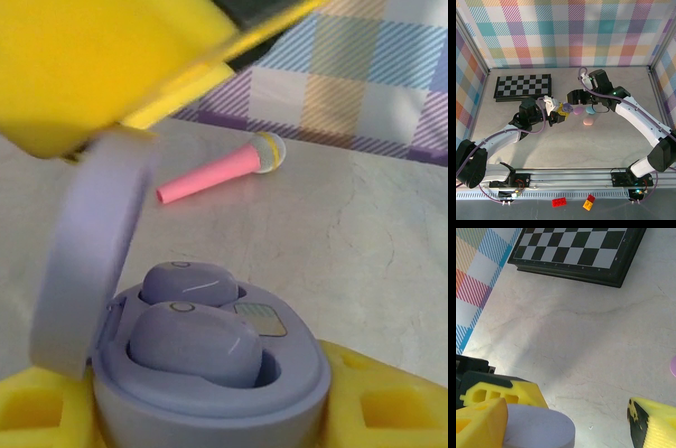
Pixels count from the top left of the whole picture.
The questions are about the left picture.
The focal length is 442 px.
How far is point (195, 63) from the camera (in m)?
0.05
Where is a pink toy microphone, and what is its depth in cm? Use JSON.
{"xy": [220, 168], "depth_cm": 52.7}
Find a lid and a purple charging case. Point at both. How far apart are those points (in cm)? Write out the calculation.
Lid: pixel (85, 272), depth ~ 5.3 cm
Purple charging case: pixel (214, 399), depth ~ 5.7 cm
Difference across the image ~ 2.3 cm
Depth difference = 5.7 - 5.3 = 0.4 cm
Straight-line distance = sqrt(difference across the image**2 + depth difference**2) = sqrt(2.3**2 + 0.4**2) = 2.3 cm
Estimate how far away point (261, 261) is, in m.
0.44
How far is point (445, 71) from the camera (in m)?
0.62
